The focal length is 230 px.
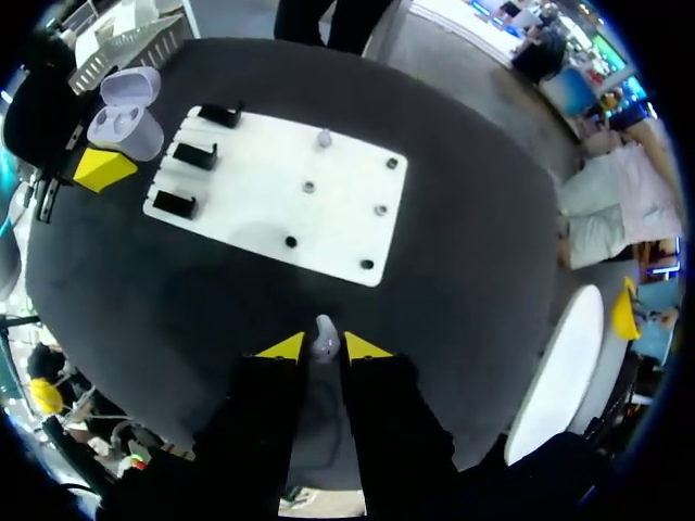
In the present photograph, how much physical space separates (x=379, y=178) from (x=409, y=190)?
4.0cm

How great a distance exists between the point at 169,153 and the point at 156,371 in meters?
0.28

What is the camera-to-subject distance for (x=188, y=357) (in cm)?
21.2

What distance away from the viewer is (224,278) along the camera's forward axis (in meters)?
0.23

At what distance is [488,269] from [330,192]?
8.89 inches

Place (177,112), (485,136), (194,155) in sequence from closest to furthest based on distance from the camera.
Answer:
(194,155), (177,112), (485,136)

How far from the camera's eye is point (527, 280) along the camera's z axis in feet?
0.86

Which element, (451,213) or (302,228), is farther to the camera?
(451,213)

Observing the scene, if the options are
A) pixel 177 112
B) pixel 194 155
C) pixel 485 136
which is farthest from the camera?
pixel 485 136

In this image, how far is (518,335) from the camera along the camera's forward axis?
0.25 meters

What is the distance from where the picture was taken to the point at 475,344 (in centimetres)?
24.7

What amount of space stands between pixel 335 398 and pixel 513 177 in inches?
16.23

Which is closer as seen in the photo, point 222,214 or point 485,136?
point 222,214

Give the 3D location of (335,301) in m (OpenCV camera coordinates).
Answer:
(0.001, 0.050, 0.235)

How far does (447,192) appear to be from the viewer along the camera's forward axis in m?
0.26

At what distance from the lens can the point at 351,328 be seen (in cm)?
23.5

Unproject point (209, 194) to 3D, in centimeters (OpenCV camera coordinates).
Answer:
(-13.9, -6.5, 22.4)

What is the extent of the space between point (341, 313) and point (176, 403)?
259mm

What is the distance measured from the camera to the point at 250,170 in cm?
23.0

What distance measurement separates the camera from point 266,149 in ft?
0.77

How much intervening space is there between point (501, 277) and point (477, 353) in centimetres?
11.0

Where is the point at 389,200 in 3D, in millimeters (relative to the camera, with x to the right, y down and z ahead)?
(61, -59, 244)

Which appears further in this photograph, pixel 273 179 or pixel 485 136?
pixel 485 136
